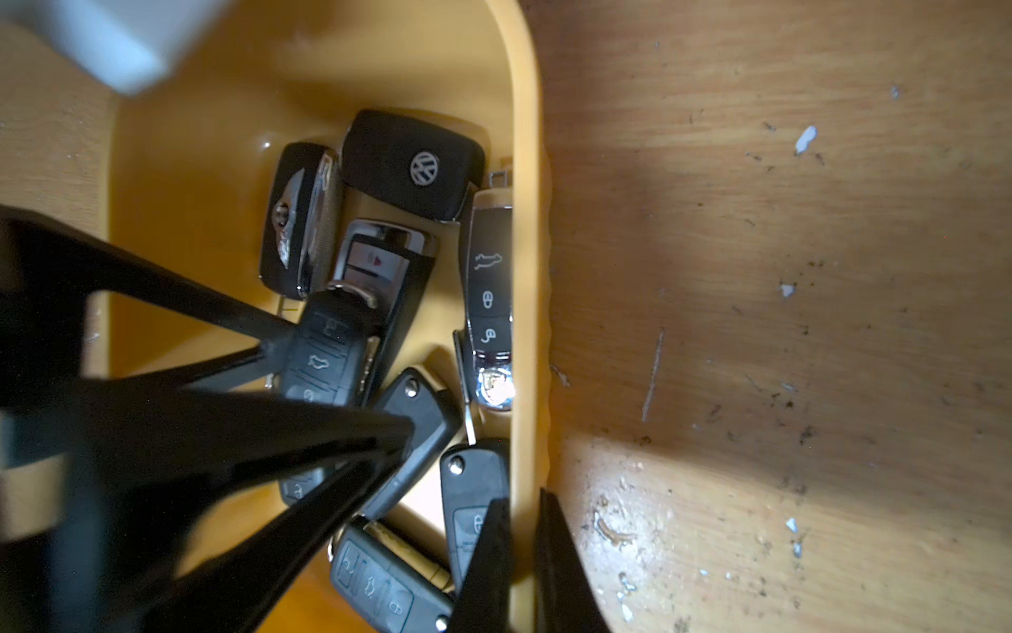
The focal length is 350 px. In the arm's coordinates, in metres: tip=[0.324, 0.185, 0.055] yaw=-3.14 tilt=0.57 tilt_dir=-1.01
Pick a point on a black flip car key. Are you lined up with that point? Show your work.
Black flip car key: pixel (307, 192)
Spot straight below the gripper: (553, 451)
Offset right in the picture: about -0.100 m
Offset up in the picture: about 0.098 m
Picture right, in the arm's axes = (cos(yaw), sin(yaw)) = (cos(-3.14), sin(-3.14)) = (-1.000, -0.002)
Picture up, in the arm's axes = (-sin(yaw), cos(yaw)) = (0.002, -1.000)
Move = offset right * picture right + offset up * picture up = -0.100 * (-1.000, -0.002) + 0.098 * (0.002, -1.000) = (0.100, -0.098) m
Target = tip + move = (0.324, 0.185) + (0.100, -0.098) = (0.424, 0.087) m
Distance to move = sqrt(0.100^2 + (-0.098)^2) = 0.140 m
Lined up (within 0.02 m)? 0.140 >= 0.02, so no
